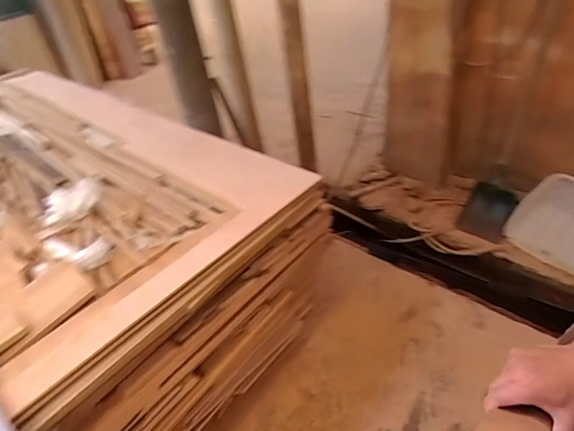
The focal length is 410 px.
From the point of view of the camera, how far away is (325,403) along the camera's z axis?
61.74 inches

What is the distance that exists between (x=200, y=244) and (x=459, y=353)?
1133mm

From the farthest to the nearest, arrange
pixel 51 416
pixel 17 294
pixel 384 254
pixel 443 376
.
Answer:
pixel 384 254, pixel 443 376, pixel 17 294, pixel 51 416

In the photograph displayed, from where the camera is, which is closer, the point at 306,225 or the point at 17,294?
the point at 17,294

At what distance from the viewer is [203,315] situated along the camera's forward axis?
1158 millimetres

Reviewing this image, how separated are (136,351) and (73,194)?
0.542 meters

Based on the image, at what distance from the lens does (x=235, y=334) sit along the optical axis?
4.282ft

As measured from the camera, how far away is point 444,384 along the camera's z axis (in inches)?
60.68

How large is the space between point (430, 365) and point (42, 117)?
2.082 meters

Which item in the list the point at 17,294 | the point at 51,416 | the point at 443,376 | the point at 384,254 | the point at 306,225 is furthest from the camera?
the point at 384,254

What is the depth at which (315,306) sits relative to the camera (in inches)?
68.25

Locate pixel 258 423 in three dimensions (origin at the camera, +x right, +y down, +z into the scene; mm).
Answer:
(-105, 769, 1519)

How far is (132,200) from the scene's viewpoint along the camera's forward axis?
1381 millimetres

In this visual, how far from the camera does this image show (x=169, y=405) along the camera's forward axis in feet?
3.798

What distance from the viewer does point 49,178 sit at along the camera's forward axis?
5.050ft

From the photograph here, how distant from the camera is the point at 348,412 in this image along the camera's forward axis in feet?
5.062

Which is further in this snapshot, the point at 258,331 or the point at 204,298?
the point at 258,331

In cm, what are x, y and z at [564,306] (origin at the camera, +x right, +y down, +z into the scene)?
(126.1, 41.2, 185.8)

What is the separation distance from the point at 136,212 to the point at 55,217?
0.245m

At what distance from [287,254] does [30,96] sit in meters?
1.894

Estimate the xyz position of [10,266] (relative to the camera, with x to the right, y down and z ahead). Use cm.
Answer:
(-79.0, 14.6, 116.8)

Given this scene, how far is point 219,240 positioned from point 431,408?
997mm

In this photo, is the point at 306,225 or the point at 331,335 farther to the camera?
the point at 331,335
